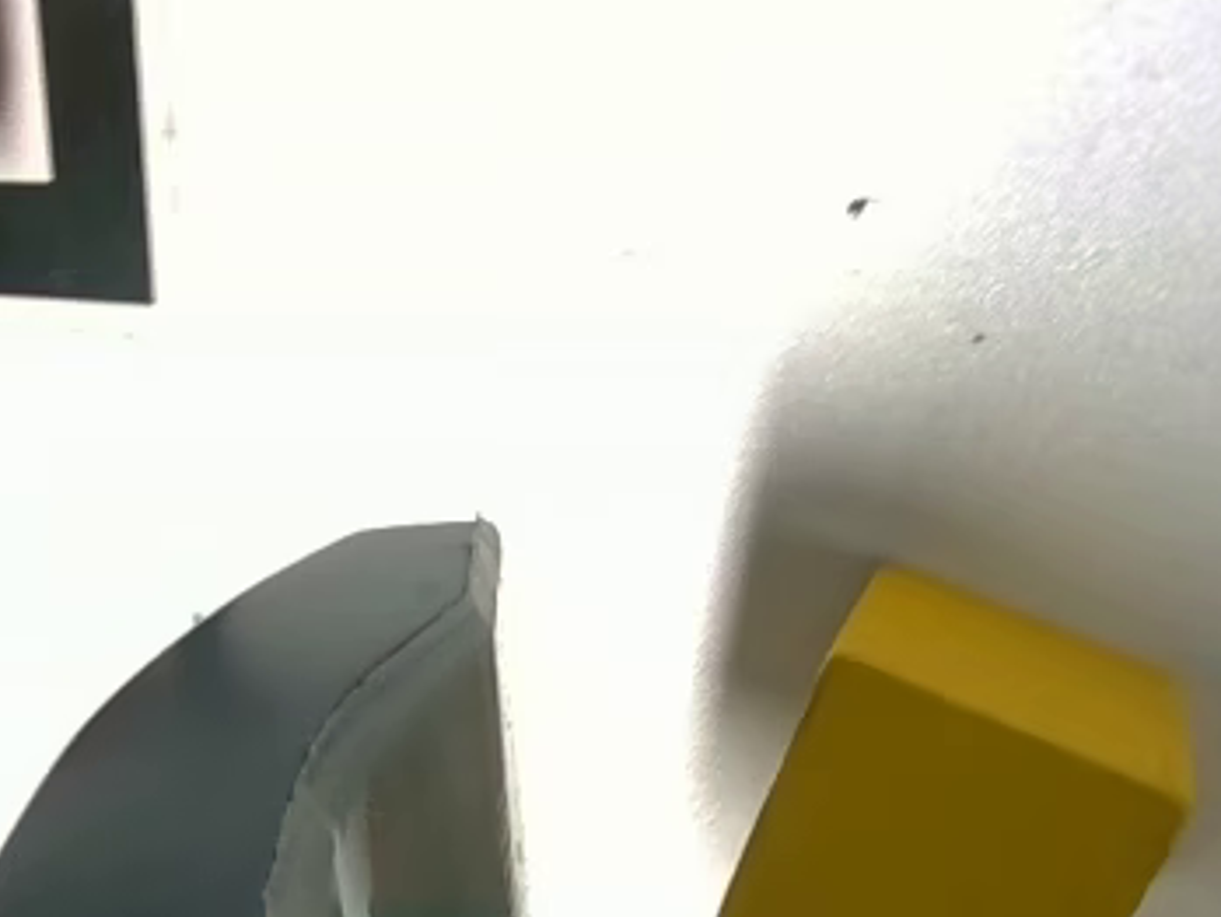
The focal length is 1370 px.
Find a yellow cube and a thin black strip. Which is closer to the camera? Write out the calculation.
Yellow cube: pixel (967, 827), depth ≈ 14.7 cm
Thin black strip: pixel (64, 239), depth ≈ 21.7 cm
Comparison: 14.7 < 21.7
Closer: yellow cube
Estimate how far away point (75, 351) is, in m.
0.22
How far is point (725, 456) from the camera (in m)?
0.19
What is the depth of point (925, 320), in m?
0.17
